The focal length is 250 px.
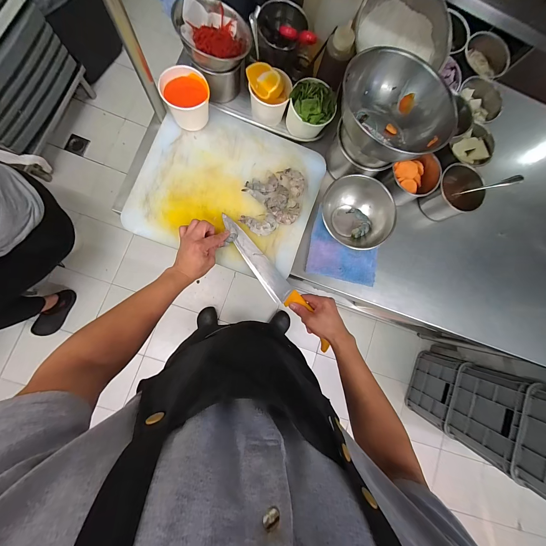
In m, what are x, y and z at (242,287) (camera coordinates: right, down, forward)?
(-0.173, 0.079, 1.374)

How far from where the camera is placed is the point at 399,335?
55.25 inches

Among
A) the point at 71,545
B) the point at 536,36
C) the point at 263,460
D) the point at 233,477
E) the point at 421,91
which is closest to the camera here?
the point at 71,545

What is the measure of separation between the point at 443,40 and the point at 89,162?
157.3cm

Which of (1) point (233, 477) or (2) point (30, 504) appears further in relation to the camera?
(1) point (233, 477)

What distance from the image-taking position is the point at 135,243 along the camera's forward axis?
4.330 feet

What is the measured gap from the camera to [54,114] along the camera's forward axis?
3.820ft

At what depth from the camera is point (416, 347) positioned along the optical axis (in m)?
1.43

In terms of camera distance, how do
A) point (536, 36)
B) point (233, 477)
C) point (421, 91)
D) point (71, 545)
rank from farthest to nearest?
point (536, 36) > point (421, 91) > point (233, 477) > point (71, 545)

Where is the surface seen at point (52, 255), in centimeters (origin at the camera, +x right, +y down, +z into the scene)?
(-91.1, -7.4, 101.5)

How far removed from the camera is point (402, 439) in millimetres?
385

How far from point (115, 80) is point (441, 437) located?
265.7 centimetres

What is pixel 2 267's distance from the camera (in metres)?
0.91

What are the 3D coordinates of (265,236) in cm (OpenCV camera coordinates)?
(-1.7, -8.3, 56.3)

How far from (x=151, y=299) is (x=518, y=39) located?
2.15 metres

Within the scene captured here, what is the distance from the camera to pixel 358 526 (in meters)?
0.18

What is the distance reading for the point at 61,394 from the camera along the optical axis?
23.8 cm

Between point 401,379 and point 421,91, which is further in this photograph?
point 401,379

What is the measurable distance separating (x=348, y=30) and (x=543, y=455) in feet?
4.36

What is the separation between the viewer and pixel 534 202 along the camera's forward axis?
761mm

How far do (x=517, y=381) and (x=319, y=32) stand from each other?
4.277 ft

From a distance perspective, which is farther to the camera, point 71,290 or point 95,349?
point 71,290

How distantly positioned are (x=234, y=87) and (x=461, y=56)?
55.9 cm
